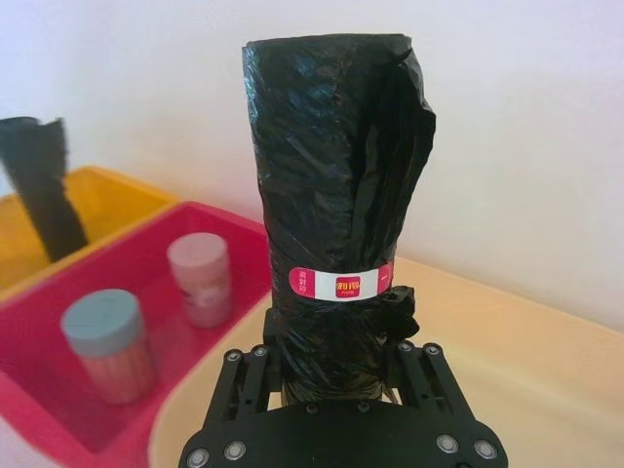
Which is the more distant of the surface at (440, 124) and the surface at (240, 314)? surface at (240, 314)
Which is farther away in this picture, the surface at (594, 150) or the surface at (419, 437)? surface at (594, 150)
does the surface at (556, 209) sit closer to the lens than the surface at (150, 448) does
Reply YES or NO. NO
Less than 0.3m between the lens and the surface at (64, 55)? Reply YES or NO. NO
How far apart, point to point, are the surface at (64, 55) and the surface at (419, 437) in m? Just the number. 0.61
